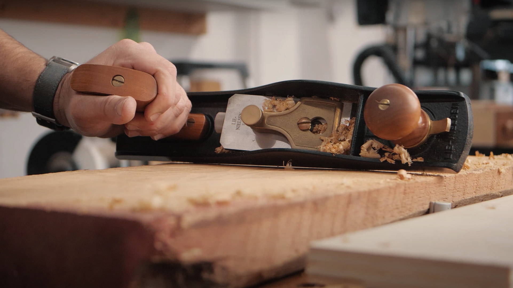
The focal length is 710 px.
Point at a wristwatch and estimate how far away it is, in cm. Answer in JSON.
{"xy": [50, 91], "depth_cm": 65.3}
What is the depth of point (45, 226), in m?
0.414
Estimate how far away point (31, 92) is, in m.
0.669
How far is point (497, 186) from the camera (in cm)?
59.1
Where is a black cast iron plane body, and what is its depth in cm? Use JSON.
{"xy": [357, 95], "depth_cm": 58.7}
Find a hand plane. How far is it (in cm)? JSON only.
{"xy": [299, 122], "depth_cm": 60.8}
